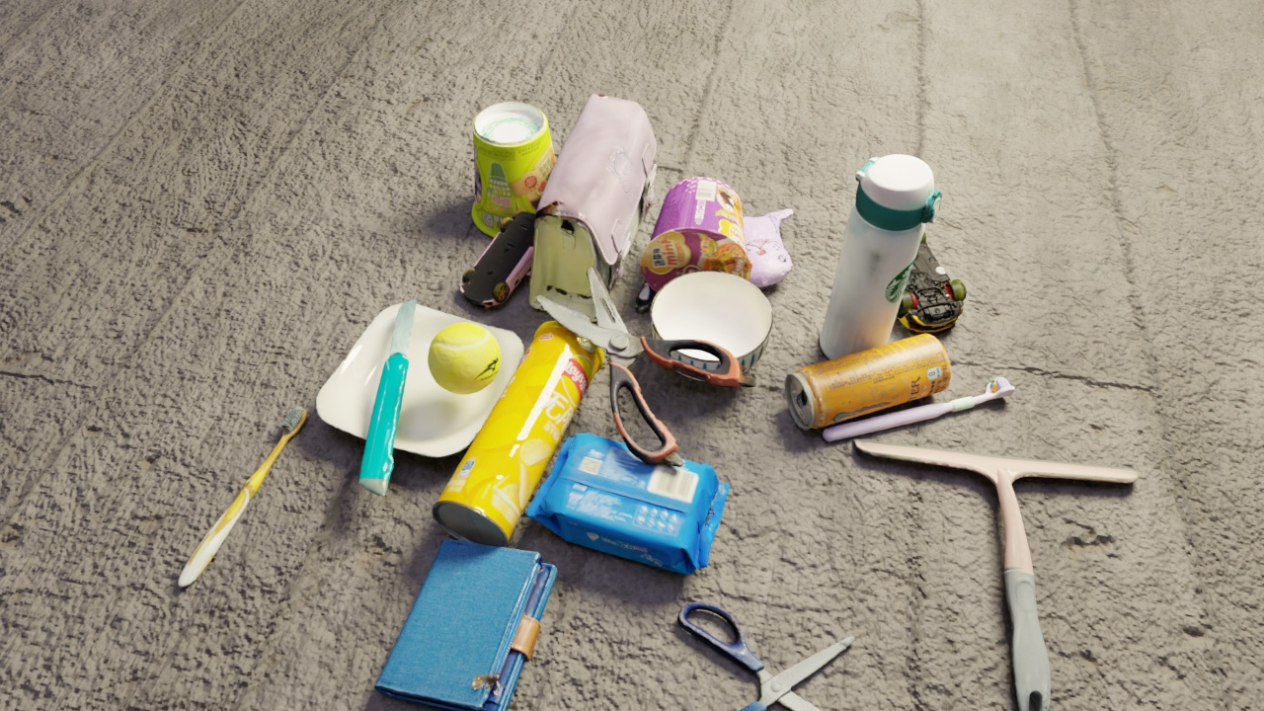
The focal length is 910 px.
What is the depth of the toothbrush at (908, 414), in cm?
84.8
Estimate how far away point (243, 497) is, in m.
0.792
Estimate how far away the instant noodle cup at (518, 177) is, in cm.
100.4
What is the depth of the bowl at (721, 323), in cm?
88.0
